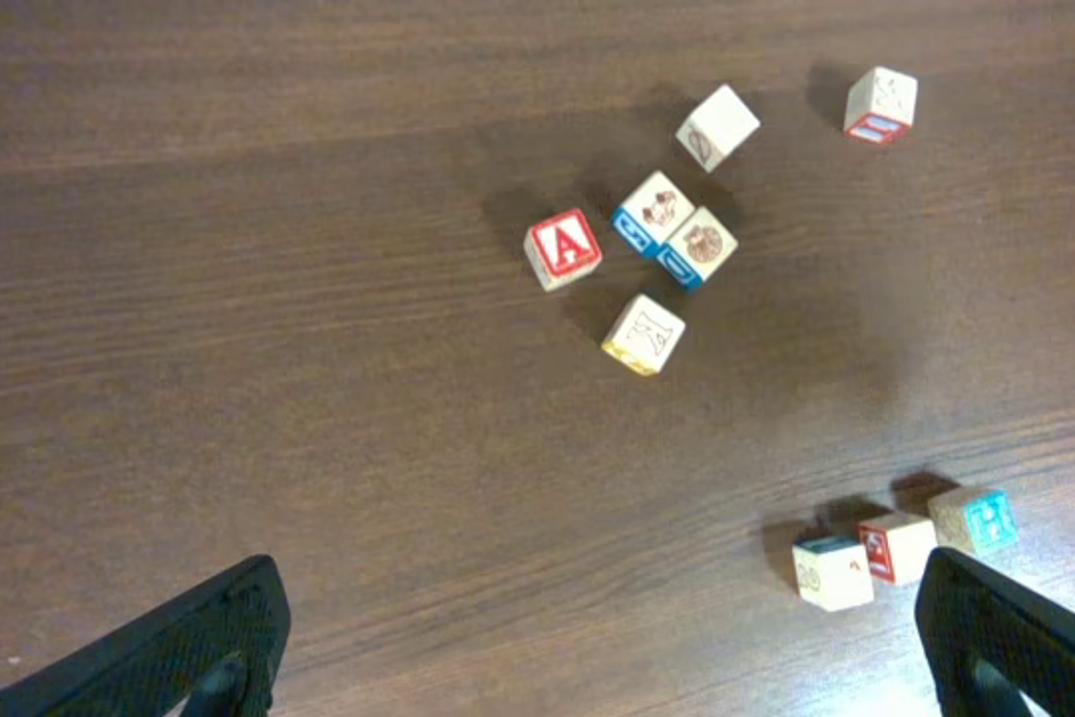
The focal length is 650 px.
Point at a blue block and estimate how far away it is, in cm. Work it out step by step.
Position in the image: (988, 514)
Opposite edges: (981, 497), (998, 548)
Apparent span = sqrt((998 - 981)^2 + (548 - 497)^2) = 54 px
True span ≈ 3.1 cm
Depth = focal length * true span / apparent span = 650 * 3.1 / 54 = 37.3 cm
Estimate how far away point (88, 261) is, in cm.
31.9
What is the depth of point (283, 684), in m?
0.315
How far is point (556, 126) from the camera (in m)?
0.380
